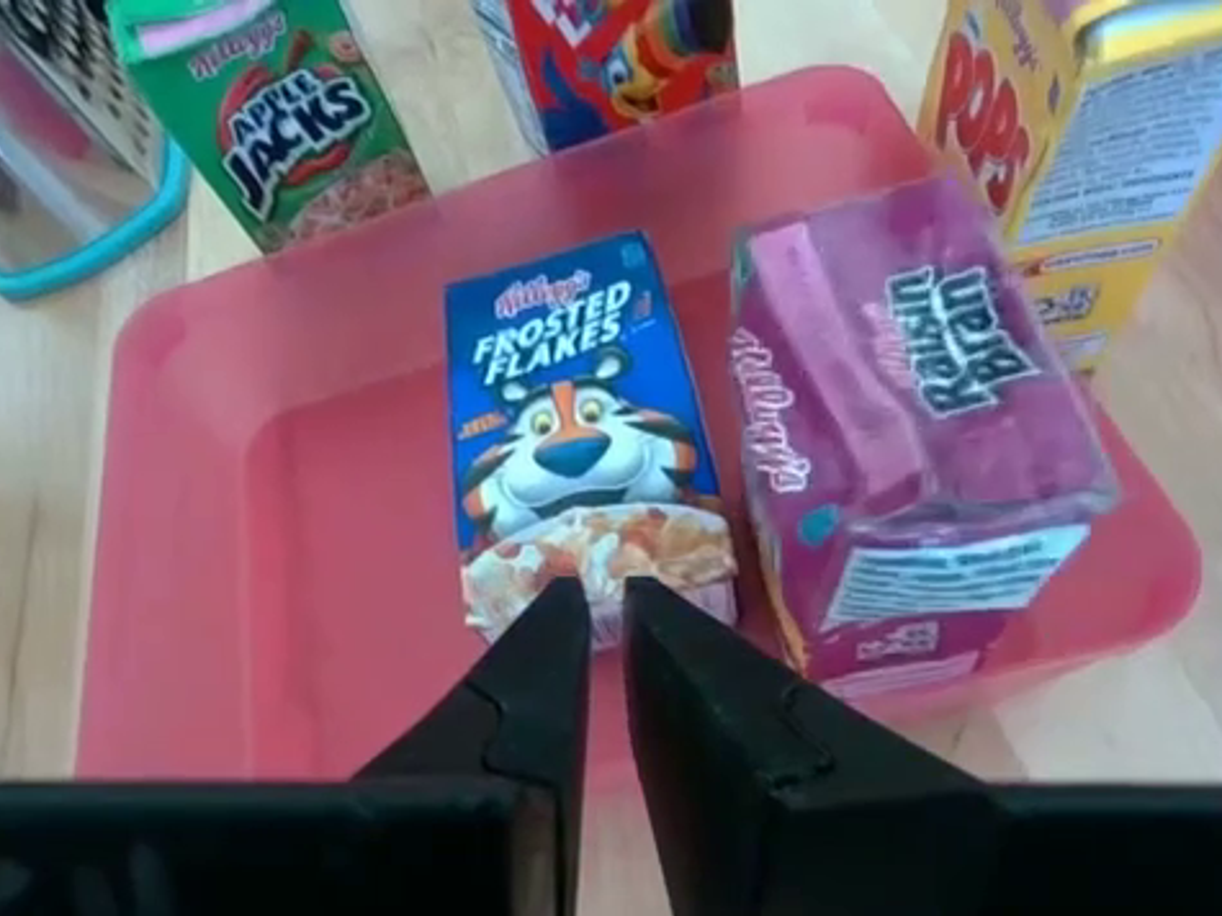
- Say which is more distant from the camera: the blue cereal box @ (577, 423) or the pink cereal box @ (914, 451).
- the blue cereal box
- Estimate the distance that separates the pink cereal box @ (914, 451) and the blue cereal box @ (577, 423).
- approx. 11.9 centimeters
